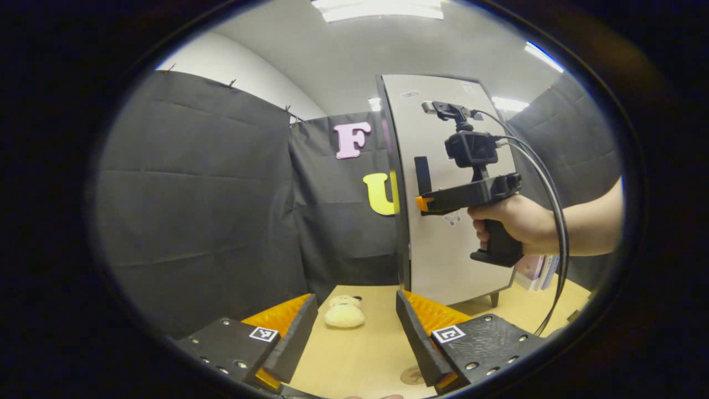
Prompt: So which is further, point [380, 153] or point [216, 273]? Use a full sentence.
Response: Between point [380, 153] and point [216, 273], the object deeper in the scene is point [380, 153].

Prompt: How far from the camera would you say point [442, 254] is? Use a full sentence.
Response: Point [442, 254] is at a depth of 43.0 centimeters.

Prompt: Point [216, 273] and point [379, 214]: distance? Use a full sentence.
Response: The actual distance between point [216, 273] and point [379, 214] is close to 104.7 centimeters.

Prompt: What's the camera's distance to point [379, 214]? Use a full sentence.
Response: Point [379, 214] has a depth from the camera of 118.0 centimeters.

Prompt: Tell me how far into the scene point [426, 249] sits, measured from the camera. Use a full sentence.
Response: The distance from the camera to point [426, 249] is 43.9 centimeters.

Prompt: Who's closer to the camera, point [337, 95] or point [385, 239]? Use a full sentence.
Response: Between point [337, 95] and point [385, 239], the one closer to the camera is point [385, 239].

Prompt: Calculate the distance from point [337, 95] to point [426, 249]. Use a full sentence.
Response: Point [337, 95] and point [426, 249] sit about 312.8 centimeters from each other.

